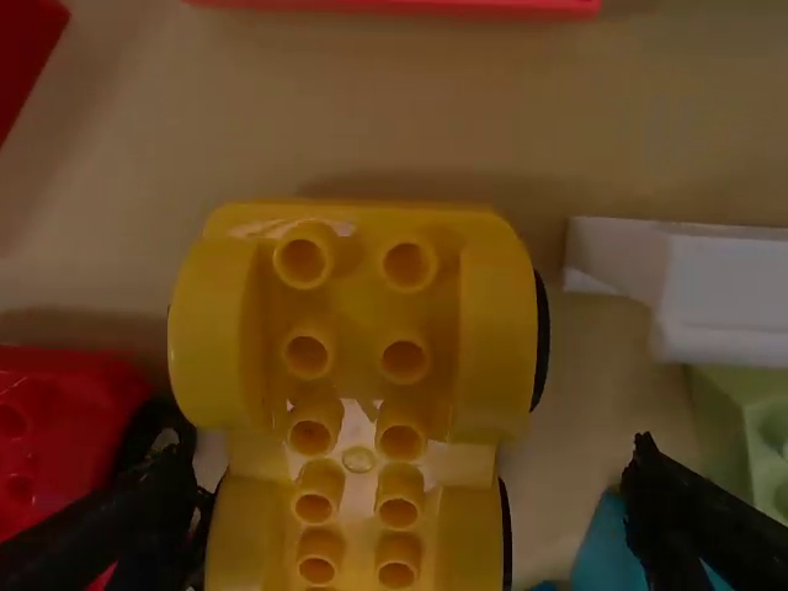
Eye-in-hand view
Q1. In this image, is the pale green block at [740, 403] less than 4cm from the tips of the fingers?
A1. no

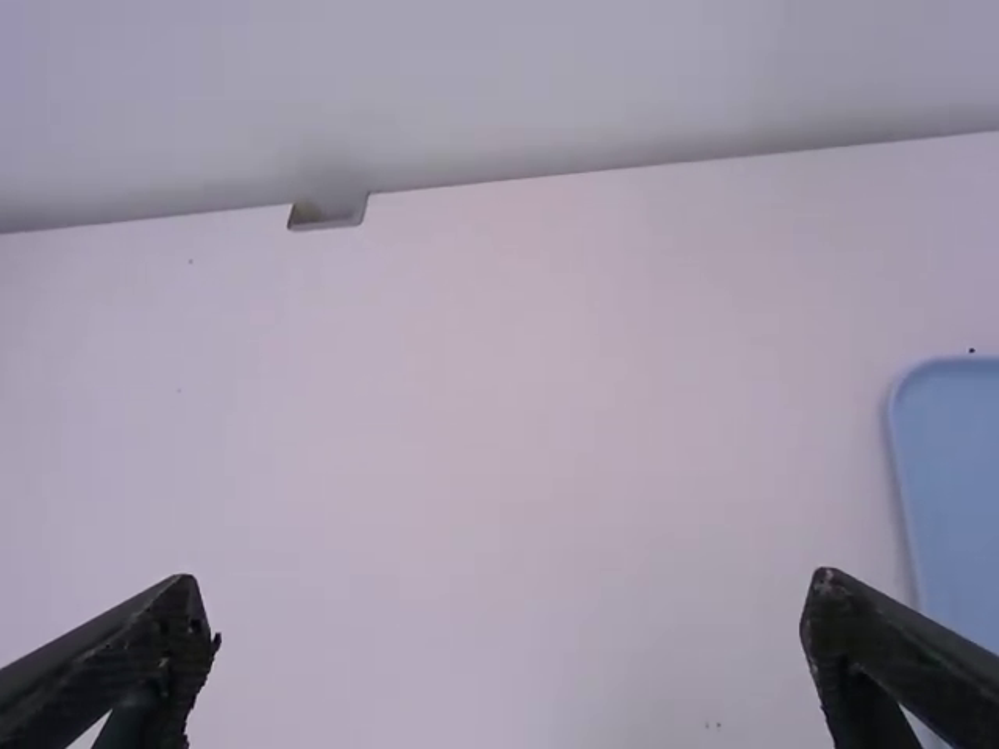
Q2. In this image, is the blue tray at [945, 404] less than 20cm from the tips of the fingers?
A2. no

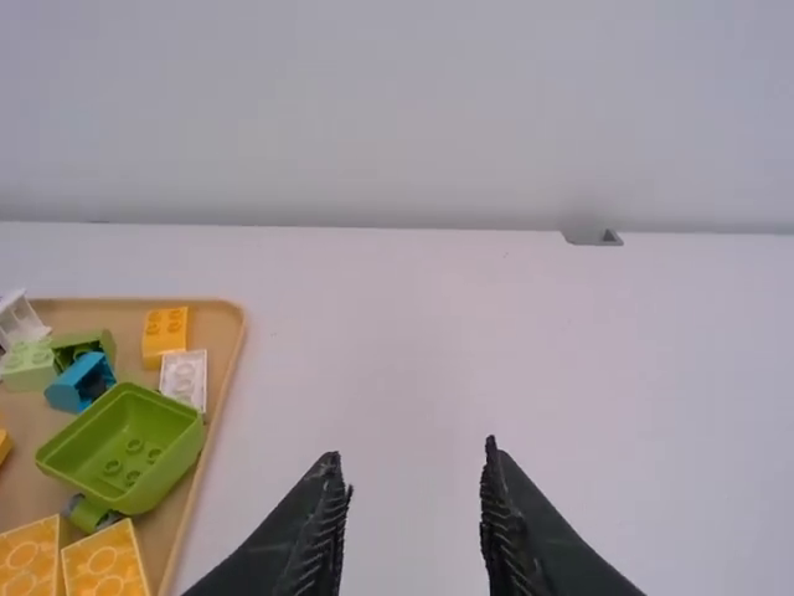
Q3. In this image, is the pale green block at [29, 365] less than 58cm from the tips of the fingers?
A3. yes

